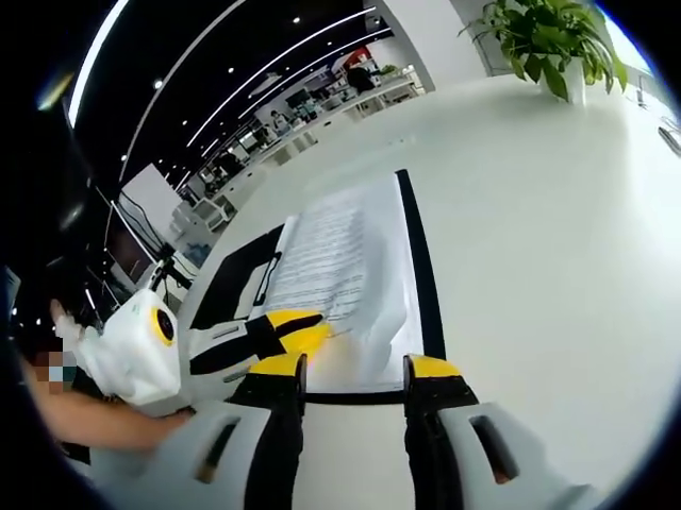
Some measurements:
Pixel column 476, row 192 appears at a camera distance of 9 in.
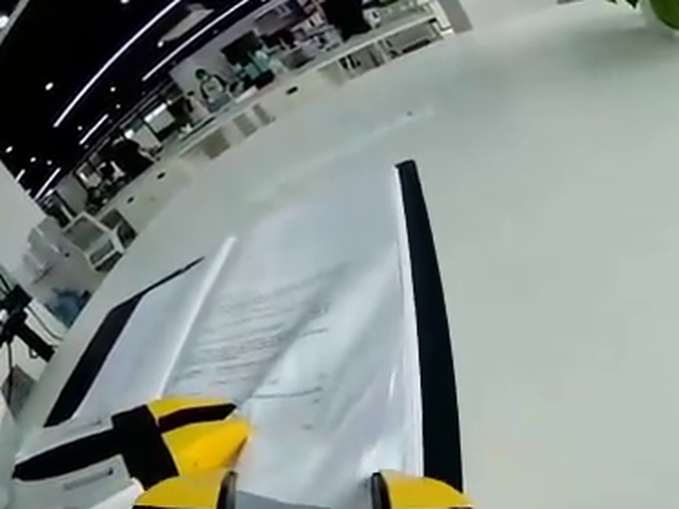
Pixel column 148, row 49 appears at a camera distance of 183 in.
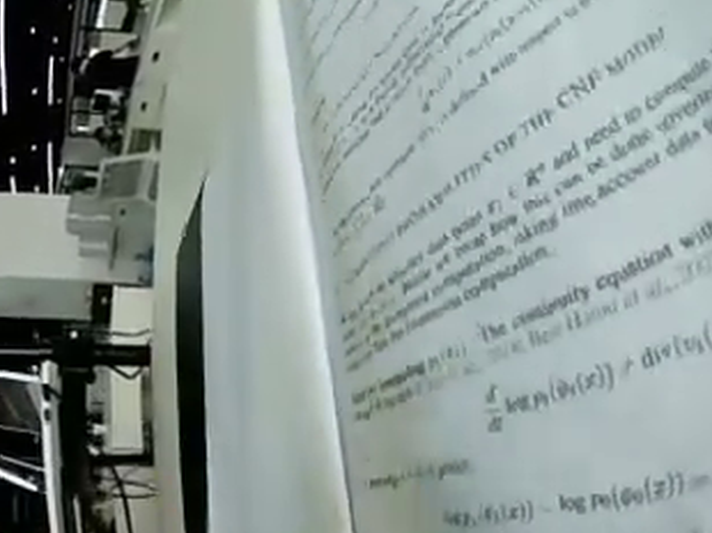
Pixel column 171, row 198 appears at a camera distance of 20 in.
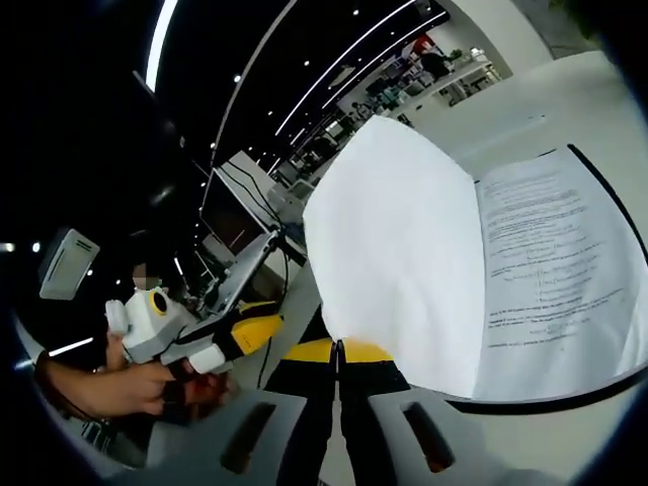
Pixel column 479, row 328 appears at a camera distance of 5 in.
